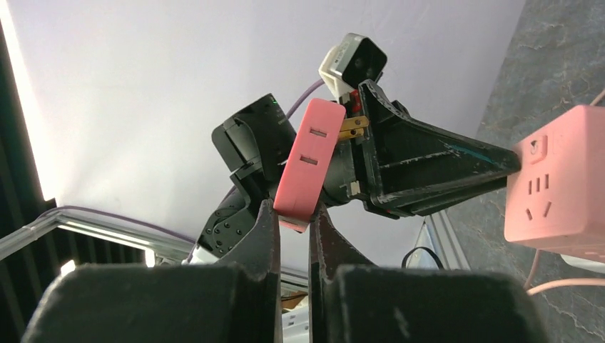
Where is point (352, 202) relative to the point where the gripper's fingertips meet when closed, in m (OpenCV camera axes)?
(0.110, 0.046, 0.496)

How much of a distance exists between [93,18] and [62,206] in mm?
517

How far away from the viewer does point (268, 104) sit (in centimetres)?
28.0

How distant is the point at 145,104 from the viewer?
65.7cm

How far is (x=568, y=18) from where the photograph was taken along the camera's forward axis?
0.301 meters

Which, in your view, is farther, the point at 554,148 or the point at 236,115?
the point at 236,115

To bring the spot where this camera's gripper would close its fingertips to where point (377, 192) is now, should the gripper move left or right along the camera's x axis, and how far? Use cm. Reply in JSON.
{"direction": "right", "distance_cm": 5.3}

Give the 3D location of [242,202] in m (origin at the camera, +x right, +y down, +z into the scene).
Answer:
(-0.058, 0.030, 0.307)

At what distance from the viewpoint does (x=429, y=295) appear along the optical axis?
3.2cm

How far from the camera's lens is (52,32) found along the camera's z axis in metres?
0.636

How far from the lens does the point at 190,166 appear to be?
69.6 cm

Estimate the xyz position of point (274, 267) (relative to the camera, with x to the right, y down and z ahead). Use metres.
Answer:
(-0.006, 0.023, 0.074)

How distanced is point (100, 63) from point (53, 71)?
13.1 cm

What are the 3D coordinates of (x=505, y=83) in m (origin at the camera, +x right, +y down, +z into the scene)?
(0.271, -0.118, 0.405)

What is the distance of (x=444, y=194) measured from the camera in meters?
0.202

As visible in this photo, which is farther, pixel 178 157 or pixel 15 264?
pixel 15 264

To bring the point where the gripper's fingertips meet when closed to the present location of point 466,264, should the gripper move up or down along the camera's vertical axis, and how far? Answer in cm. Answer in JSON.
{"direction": "down", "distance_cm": 10.3}

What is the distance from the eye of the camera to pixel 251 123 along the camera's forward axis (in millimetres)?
274

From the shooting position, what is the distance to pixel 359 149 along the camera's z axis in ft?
0.768

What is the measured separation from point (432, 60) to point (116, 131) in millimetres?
675

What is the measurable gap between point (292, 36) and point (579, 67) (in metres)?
0.406

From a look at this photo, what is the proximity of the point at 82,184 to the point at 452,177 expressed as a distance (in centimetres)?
88.9

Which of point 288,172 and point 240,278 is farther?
point 288,172

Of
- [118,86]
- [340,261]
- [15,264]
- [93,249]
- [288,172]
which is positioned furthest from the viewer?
[93,249]

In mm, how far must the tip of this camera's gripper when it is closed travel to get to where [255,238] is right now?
54

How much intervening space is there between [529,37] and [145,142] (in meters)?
0.715

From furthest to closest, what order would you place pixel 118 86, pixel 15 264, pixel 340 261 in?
pixel 15 264 → pixel 118 86 → pixel 340 261
